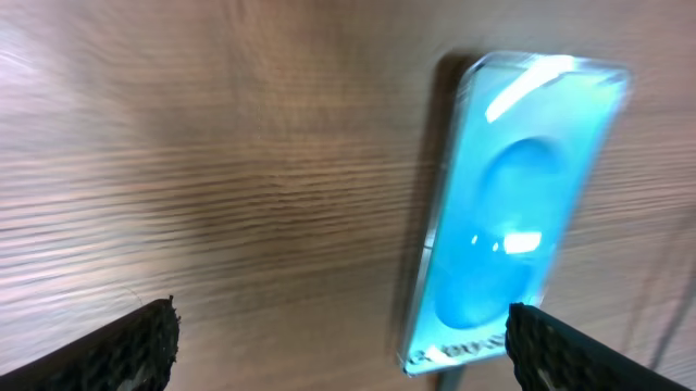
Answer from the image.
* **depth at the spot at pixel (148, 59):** 9 cm
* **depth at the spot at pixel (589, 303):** 21 cm
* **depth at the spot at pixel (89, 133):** 9 cm
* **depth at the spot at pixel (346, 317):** 15 cm
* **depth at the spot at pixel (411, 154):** 12 cm
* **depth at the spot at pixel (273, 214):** 12 cm
